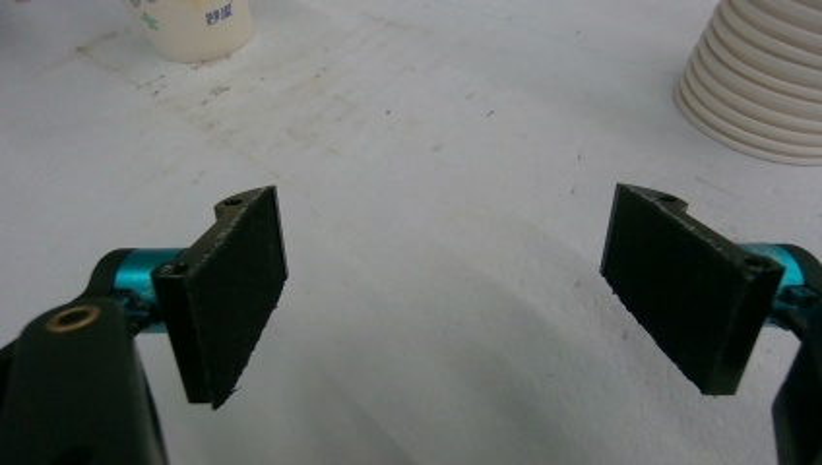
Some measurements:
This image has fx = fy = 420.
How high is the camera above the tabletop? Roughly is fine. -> 113 millimetres.
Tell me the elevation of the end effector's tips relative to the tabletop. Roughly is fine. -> 21 millimetres.
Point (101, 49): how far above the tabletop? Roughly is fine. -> 0 millimetres.
